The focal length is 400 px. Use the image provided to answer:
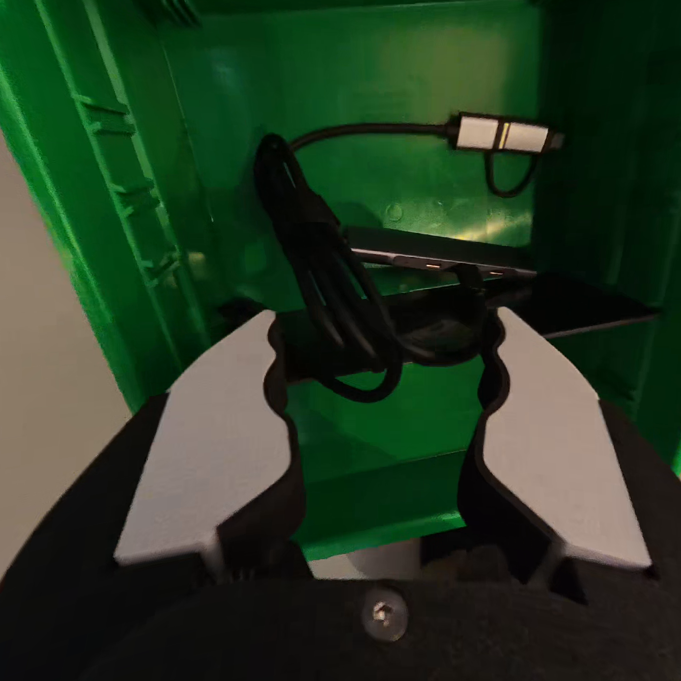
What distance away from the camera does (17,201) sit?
200 millimetres

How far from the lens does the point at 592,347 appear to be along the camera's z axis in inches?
7.82

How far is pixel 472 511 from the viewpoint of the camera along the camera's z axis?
0.236 ft

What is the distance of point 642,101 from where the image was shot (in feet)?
0.48

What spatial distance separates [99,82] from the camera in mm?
130

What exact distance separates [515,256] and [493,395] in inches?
5.65

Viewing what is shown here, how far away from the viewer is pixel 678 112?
132 millimetres

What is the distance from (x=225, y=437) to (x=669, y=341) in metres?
0.18

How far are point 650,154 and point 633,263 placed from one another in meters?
0.05

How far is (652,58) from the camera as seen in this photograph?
0.14 metres

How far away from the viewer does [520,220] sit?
21.3cm

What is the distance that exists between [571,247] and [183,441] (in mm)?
209

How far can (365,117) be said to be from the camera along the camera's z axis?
0.19 metres

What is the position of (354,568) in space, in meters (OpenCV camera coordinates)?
(0.015, 0.189, 0.329)

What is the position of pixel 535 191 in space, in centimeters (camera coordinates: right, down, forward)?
(11.0, -8.3, 20.7)

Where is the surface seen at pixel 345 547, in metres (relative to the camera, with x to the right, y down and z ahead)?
(0.005, 0.126, 0.243)

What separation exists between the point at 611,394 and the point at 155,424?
210 millimetres

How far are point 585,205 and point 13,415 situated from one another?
32.8 cm
